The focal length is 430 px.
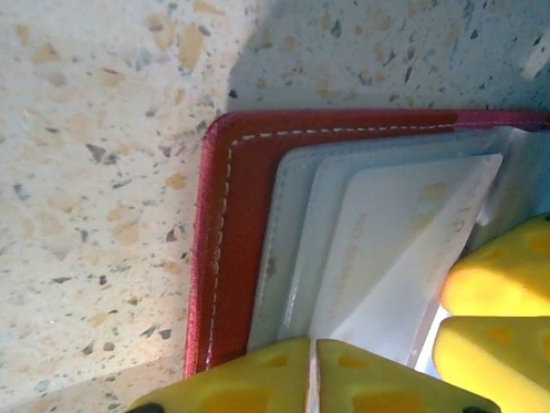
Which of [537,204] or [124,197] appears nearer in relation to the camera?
[124,197]

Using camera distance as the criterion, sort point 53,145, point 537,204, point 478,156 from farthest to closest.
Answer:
point 537,204 > point 478,156 > point 53,145

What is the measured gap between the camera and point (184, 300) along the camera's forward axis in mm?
80

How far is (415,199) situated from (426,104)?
21 millimetres

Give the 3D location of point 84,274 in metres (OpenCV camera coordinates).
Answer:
(-0.028, 0.010, 0.067)

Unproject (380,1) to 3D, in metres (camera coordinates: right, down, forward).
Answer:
(0.018, -0.034, 0.070)

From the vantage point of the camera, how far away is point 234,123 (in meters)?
0.065

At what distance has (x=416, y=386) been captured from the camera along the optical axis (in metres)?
0.068

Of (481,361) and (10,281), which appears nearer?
(10,281)

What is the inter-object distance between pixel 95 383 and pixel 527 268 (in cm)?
10.5

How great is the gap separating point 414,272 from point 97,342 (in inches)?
2.95

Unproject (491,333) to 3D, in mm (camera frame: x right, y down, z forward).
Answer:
(49, 29, 93)

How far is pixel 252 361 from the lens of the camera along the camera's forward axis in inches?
3.07

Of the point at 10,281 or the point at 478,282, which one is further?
the point at 478,282

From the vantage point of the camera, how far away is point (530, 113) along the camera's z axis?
0.110 meters

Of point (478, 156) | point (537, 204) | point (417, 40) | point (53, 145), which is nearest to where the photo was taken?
point (53, 145)

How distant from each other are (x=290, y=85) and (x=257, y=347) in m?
0.052

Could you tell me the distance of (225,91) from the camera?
0.064 m

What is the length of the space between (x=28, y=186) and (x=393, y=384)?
6.1cm

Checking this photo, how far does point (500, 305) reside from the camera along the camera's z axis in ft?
0.384

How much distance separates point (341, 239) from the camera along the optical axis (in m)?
0.087

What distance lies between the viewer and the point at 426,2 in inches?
2.98
